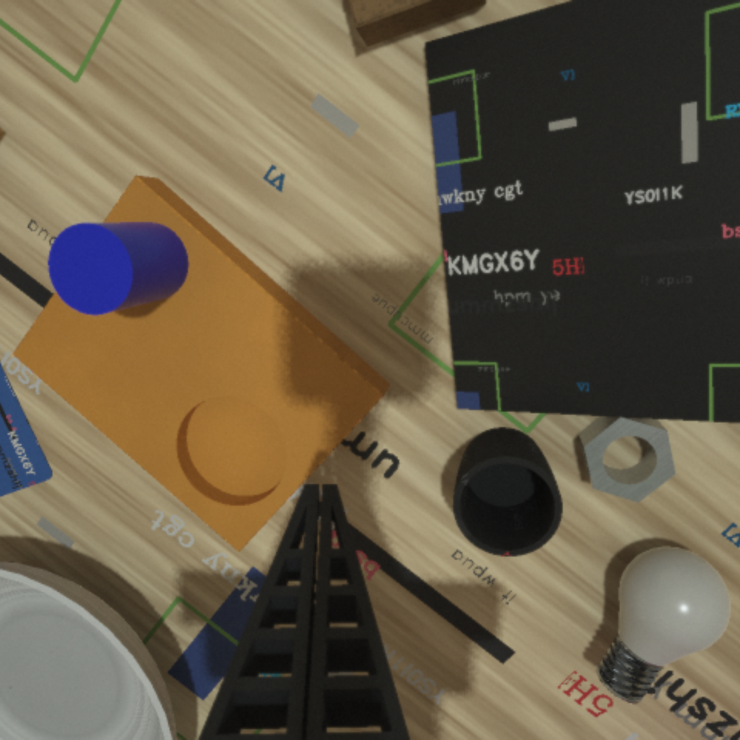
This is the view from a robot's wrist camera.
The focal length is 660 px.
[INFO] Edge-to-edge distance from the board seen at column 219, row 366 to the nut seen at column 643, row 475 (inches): 2.6
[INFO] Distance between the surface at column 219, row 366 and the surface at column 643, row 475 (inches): 5.7
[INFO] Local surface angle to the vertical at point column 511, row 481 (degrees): 90
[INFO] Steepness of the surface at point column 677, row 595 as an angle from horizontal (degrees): 35
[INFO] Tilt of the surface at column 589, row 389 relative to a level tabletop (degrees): 23
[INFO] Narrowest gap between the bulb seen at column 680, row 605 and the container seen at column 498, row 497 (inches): 1.4
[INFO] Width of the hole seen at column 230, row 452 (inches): 1.6
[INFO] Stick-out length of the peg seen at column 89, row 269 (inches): 1.5
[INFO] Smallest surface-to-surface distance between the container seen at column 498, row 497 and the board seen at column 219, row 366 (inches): 1.3
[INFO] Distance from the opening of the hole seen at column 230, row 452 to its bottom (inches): 0.3
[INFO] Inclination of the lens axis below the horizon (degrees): 74
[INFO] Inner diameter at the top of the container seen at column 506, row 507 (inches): 1.1
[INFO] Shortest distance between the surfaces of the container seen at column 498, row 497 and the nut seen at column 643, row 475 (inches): 0.5
